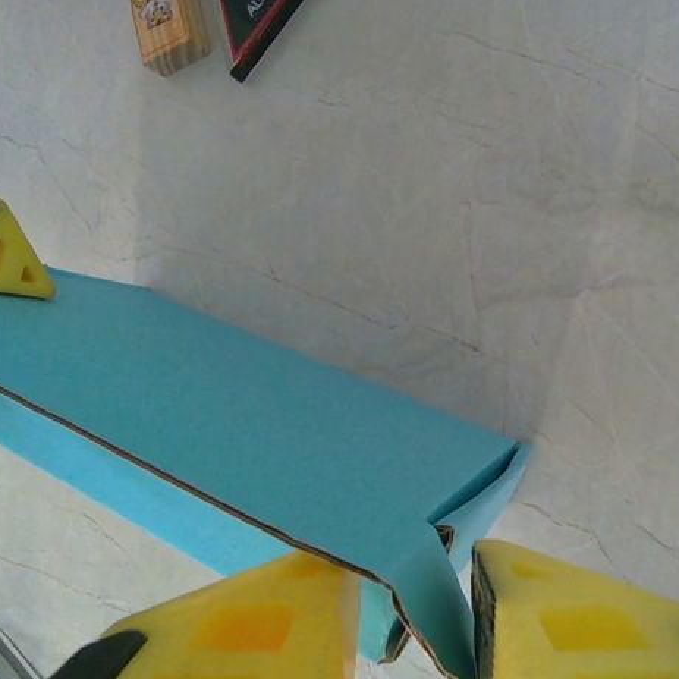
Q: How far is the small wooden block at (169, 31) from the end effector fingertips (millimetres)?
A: ~270 mm
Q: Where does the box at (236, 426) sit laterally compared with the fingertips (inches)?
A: left by 1.5 in
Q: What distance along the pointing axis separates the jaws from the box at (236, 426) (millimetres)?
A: ~34 mm
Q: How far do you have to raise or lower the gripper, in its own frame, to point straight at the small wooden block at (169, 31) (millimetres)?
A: up by 89 mm
